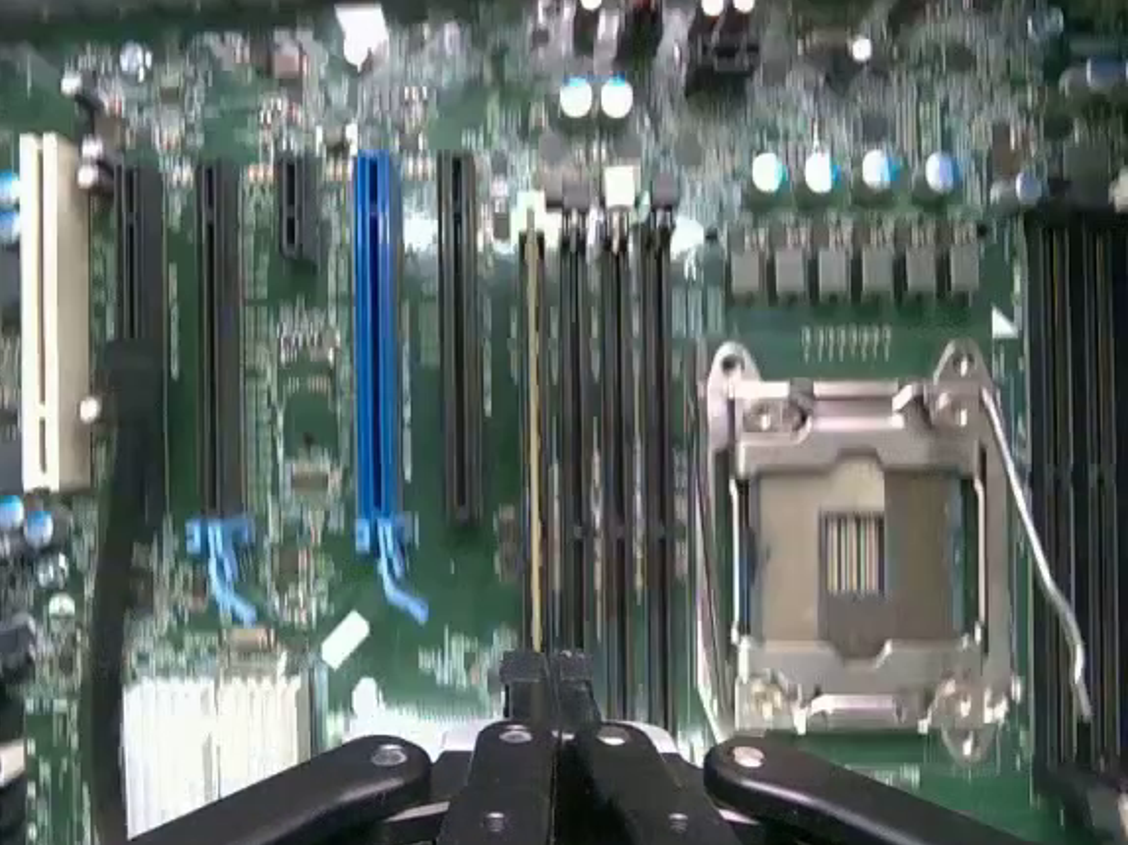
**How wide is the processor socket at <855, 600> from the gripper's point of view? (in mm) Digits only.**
74

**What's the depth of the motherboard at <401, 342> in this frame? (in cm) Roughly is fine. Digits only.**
20

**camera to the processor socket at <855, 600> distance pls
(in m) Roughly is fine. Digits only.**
0.19

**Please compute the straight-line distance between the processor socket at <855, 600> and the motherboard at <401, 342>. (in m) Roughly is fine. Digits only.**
0.13

